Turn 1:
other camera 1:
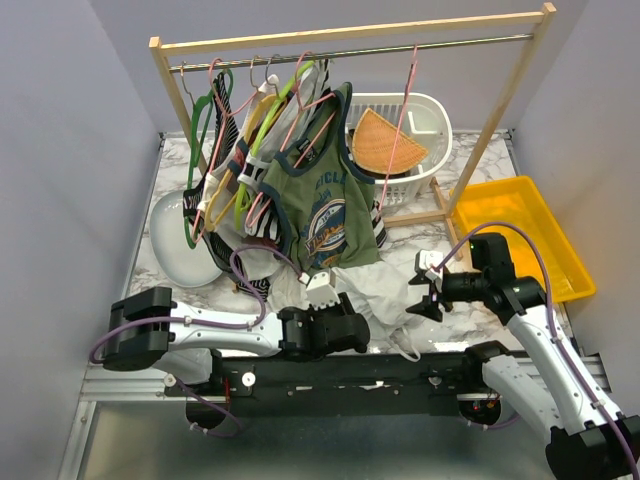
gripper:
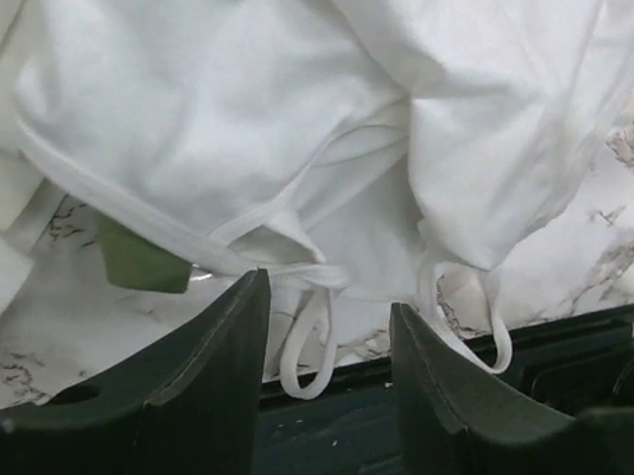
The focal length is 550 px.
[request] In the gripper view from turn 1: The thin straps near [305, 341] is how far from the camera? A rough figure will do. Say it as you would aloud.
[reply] twenty-three centimetres
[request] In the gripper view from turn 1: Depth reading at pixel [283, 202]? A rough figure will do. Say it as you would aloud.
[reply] eighteen centimetres
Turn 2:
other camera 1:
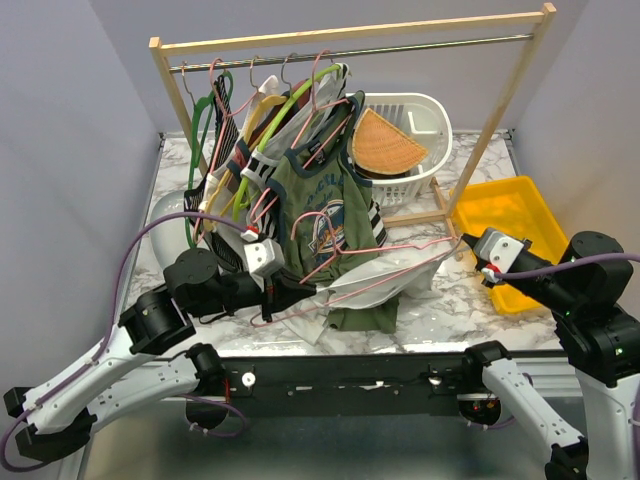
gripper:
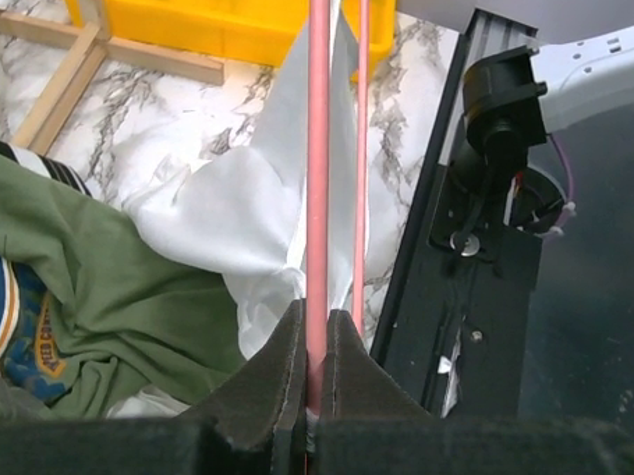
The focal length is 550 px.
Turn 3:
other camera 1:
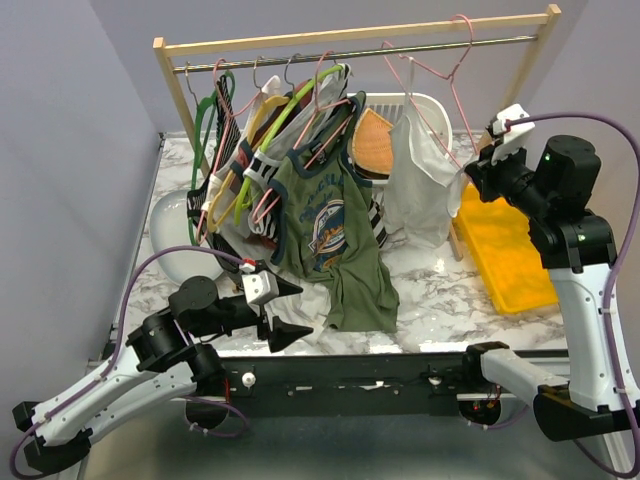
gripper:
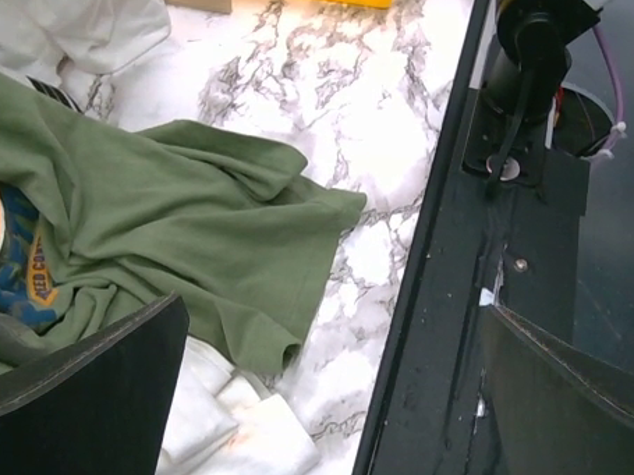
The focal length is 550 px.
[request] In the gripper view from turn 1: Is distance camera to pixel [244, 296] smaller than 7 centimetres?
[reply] nope
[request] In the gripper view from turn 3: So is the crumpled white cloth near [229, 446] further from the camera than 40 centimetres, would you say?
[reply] nope
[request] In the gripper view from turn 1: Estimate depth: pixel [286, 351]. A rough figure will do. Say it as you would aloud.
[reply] twenty-three centimetres
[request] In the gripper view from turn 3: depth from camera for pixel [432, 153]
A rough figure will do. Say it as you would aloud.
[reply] forty-nine centimetres
